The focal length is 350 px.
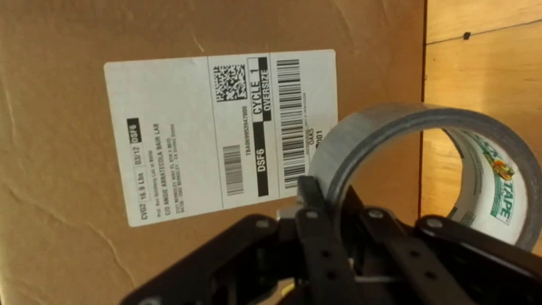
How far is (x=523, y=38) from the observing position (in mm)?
212

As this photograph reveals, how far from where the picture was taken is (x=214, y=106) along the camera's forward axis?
22.2 cm

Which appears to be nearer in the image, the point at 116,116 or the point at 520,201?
the point at 520,201

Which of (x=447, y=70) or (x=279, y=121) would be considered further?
(x=447, y=70)

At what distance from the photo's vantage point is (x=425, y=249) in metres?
0.102

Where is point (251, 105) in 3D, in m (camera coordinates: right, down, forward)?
(-0.013, -0.031, 0.231)

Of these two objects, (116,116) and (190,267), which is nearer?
(190,267)

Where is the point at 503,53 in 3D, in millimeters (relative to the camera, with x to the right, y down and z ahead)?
(145, -61, 223)

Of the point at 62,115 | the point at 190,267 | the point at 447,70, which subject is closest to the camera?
the point at 190,267

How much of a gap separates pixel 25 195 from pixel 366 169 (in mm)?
228

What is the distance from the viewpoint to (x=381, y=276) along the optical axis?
0.335 feet

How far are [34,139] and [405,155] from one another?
0.259 metres

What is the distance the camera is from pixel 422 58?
0.915 feet

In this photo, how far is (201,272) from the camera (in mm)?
95

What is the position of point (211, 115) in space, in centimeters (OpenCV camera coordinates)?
(-3.8, -2.3, 22.2)

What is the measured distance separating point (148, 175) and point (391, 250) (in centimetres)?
15.9

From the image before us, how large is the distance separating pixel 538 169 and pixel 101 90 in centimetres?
22.2

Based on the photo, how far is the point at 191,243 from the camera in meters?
0.233

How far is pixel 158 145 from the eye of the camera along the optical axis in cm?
21.4

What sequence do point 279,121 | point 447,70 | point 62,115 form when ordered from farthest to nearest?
point 447,70, point 279,121, point 62,115

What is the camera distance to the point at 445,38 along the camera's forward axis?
26.2 centimetres

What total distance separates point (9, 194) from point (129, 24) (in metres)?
0.117

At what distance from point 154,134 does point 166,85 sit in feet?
0.101
